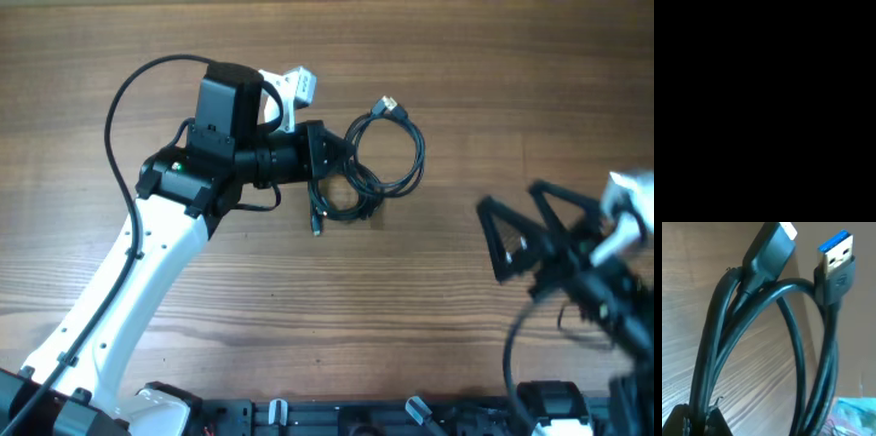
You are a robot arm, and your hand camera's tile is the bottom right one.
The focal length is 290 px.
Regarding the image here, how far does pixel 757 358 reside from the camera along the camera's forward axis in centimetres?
62.5

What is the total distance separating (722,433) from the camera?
73 mm

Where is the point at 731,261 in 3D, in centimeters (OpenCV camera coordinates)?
(-7.4, -13.3, 57.2)

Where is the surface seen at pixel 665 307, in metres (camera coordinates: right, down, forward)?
(-0.150, -0.031, 0.406)

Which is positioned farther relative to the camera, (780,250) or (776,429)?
(776,429)

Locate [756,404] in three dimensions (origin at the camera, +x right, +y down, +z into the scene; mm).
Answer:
(-28, 153, 609)

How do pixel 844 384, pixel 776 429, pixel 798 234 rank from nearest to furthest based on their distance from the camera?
pixel 776 429 < pixel 798 234 < pixel 844 384

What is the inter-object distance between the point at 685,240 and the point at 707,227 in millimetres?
75

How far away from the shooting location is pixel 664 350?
398 mm

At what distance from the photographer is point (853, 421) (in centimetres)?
233.4

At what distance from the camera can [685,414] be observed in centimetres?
8.2

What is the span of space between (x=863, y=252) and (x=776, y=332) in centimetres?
31.1

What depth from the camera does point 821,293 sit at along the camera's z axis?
0.128 metres

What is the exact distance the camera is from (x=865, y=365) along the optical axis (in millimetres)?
888

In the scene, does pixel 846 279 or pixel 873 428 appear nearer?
pixel 846 279

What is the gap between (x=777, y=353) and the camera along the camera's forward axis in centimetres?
70.7

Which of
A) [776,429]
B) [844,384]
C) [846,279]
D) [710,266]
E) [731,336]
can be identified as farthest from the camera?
[844,384]

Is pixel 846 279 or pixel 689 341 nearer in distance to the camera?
pixel 846 279

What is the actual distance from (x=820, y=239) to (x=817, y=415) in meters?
0.752

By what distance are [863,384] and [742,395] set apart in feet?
1.503

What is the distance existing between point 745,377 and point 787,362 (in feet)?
0.648

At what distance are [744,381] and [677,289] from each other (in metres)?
0.236

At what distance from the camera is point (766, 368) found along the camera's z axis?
0.657 m
